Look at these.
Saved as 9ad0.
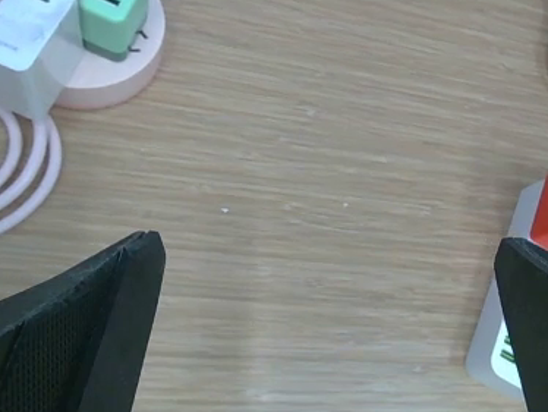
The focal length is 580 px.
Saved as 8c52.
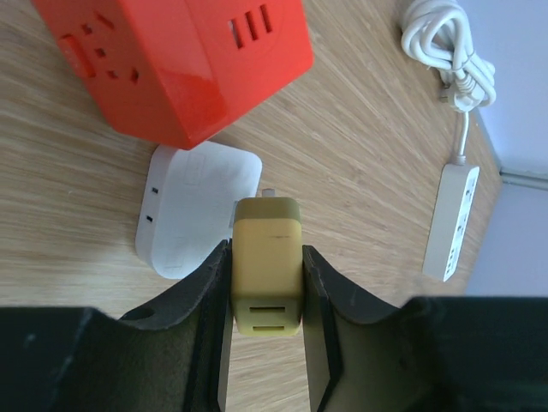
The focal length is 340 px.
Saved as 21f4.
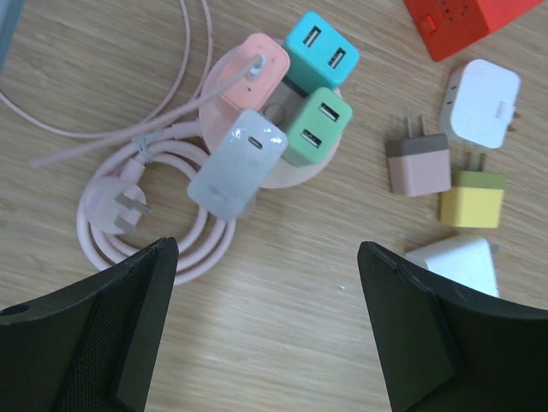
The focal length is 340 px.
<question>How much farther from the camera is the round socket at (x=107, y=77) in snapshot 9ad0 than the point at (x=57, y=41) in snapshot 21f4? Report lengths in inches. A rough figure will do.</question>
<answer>5in.</answer>
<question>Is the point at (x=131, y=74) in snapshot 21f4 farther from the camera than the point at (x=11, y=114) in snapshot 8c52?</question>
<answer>Yes.</answer>
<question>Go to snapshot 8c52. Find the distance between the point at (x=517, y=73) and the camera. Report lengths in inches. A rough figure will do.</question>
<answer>15in.</answer>
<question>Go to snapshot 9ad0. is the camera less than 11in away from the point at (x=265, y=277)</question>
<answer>No.</answer>
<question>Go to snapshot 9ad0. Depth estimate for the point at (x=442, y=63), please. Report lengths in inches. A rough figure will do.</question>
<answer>18in.</answer>
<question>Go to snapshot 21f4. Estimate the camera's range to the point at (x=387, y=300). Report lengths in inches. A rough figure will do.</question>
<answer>5in.</answer>
